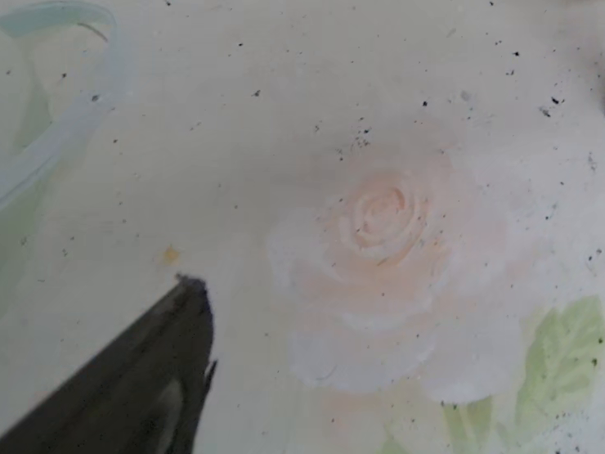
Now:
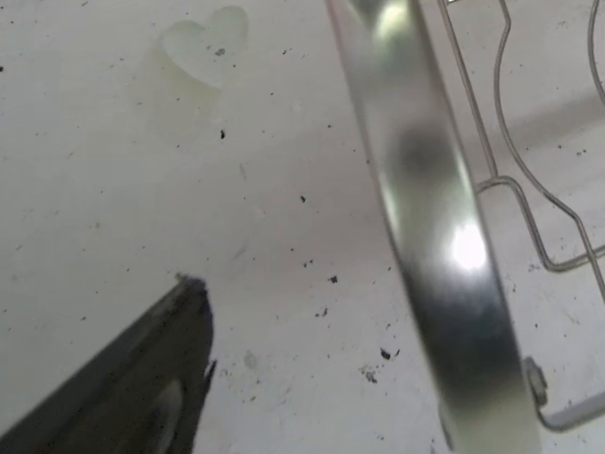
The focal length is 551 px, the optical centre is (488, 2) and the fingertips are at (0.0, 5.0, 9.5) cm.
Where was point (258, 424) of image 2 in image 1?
[474, 133]
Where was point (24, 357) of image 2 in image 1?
[317, 81]
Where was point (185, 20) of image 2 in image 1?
out of view
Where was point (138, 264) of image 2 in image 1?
[384, 33]
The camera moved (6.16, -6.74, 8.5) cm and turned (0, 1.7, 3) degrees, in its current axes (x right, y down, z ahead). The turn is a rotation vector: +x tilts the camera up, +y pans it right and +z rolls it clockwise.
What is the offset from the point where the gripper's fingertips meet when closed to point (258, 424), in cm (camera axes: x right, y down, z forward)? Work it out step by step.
In image 1: (474, 133)
Lens distortion: small
Corrected for the turn = (474, 133) rotated by (0, -1.7, -3) degrees = (465, 134)
Disparity in y = 134 - 424 = -290 px
Pixels from centre = 134 - 2 = 132 px
Depth = (focal length · move down - pixels from centre · move ahead) / disparity = (551 · (-6.74) - 132 · 8.5) / (-290) = (-3713.74 - 1122) / (-290) = -4835.74 / (-290) = 16.7 cm
Right of the camera ≈ -7.0 cm
Down from the camera ≈ 12.0 cm
Offset = (right, down, depth) - fingertips = (-7.0, 12.0, 16.7) - (0.0, 5.0, 9.5) = (-7.0, 7.0, 7.2) cm
If I closed now, would that point be between the fingertips? no
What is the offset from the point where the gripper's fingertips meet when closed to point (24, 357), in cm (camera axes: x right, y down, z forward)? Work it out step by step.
In image 1: (317, 81)
Lens distortion: small
Corrected for the turn = (317, 81) rotated by (0, -1.7, -3) degrees = (303, 91)
Disparity in x = 303 - 24 = 279 px
Pixels from centre = 303 - 488 = -185 px
Depth = (focal length · move right - pixels from centre · move ahead) / disparity = (551 · 6.16 - (-185) · 8.5) / 279 = (3394.16 - (-1572.5)) / 279 = 4966.66 / 279 = 17.8 cm
Right of the camera ≈ -15.0 cm
Down from the camera ≈ 10.8 cm
Offset = (right, down, depth) - fingertips = (-15.0, 10.8, 17.8) - (0.0, 5.0, 9.5) = (-15.0, 5.8, 8.3) cm
If I closed now, would that point be between the fingertips? no
